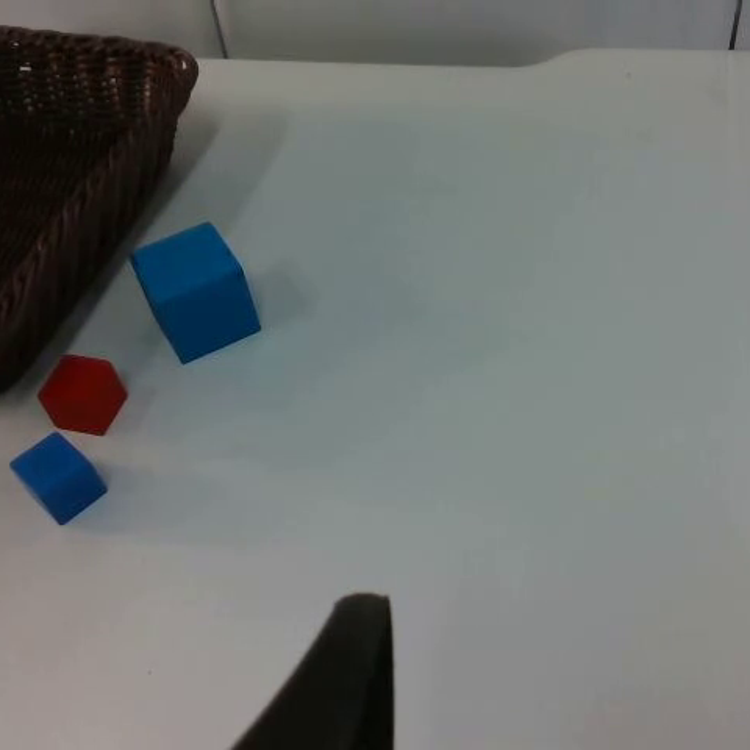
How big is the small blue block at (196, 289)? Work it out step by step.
Real span ≈ 6.6 cm
Opposite edges: (173, 237), (221, 345)
Span in pixels = sqrt((221 - 173)^2 + (345 - 237)^2) = 118 px
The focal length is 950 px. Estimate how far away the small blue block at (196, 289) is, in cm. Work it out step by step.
Distance from the camera = focal length * real span / span in pixels = 950 * 6.6 / 118 = 53.1 cm
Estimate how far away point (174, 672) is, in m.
0.423
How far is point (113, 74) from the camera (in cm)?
65.4
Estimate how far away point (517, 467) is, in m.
0.484
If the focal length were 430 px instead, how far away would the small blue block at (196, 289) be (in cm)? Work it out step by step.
Distance from the camera = focal length * real span / span in pixels = 430 * 6.6 / 118 = 24.1 cm
